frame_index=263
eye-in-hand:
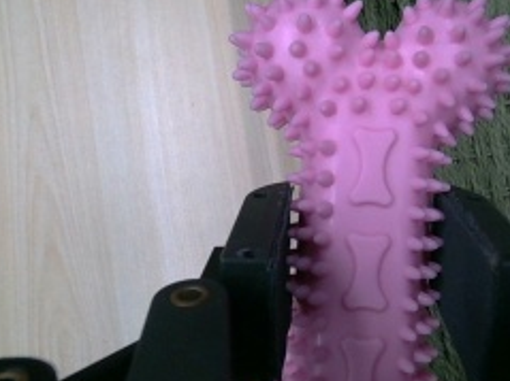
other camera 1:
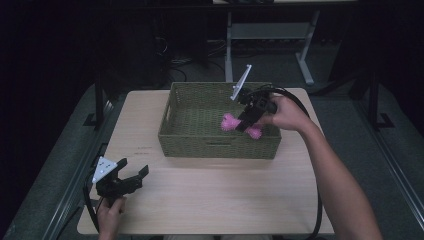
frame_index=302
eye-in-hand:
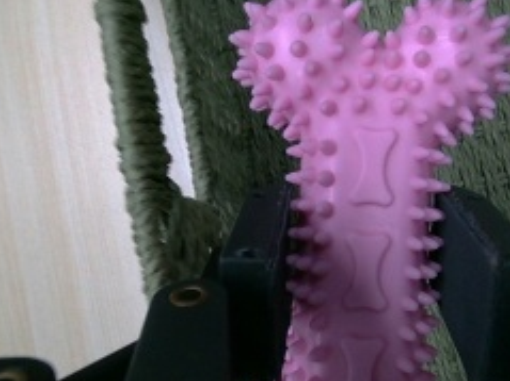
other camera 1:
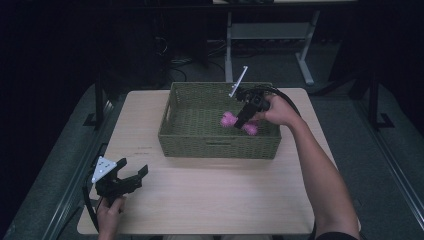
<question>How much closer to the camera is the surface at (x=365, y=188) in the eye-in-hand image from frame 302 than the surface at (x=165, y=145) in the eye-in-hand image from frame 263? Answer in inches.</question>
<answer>8.5</answer>
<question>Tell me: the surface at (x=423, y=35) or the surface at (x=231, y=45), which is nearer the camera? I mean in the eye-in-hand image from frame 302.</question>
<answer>surface at (x=423, y=35)</answer>
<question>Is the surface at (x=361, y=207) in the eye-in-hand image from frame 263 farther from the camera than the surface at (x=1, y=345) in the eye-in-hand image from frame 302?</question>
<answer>nope</answer>
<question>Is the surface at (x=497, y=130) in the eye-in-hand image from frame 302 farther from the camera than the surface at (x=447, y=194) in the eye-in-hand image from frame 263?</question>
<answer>yep</answer>
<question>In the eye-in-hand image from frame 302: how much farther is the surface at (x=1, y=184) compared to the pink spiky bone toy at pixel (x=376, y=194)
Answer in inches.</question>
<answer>7.9</answer>
